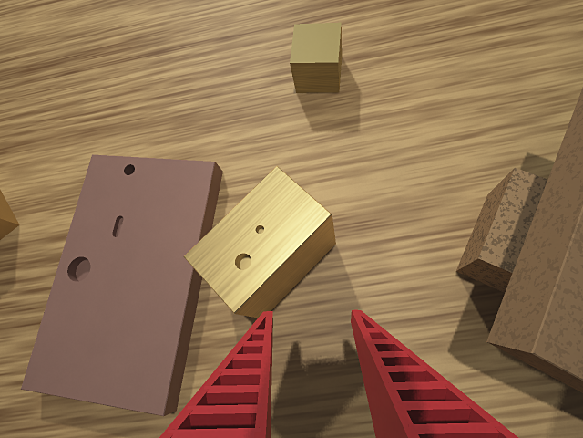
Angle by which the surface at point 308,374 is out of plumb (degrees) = 90°
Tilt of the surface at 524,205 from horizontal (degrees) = 0°
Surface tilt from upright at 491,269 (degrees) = 1°
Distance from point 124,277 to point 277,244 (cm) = 13 cm
